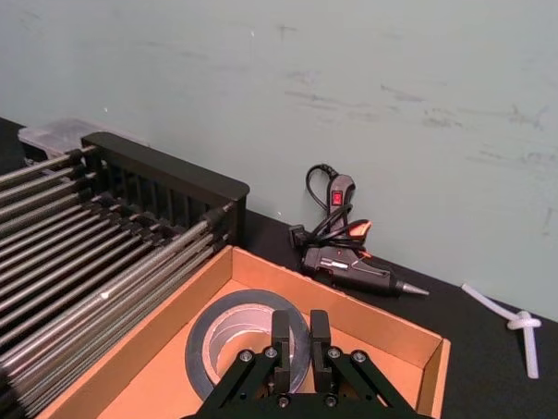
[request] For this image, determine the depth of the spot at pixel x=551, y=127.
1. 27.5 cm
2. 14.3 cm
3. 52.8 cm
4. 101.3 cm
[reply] 1
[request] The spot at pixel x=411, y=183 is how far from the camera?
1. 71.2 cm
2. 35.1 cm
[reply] 2
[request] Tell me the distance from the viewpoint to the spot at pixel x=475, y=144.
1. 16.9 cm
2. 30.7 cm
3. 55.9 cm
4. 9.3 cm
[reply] 2
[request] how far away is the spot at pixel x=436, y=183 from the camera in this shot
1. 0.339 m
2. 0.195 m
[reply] 1
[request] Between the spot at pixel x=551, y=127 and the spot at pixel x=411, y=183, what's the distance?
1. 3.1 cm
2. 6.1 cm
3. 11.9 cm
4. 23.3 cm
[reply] 3
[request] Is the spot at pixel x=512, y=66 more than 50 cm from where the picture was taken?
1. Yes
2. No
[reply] 2
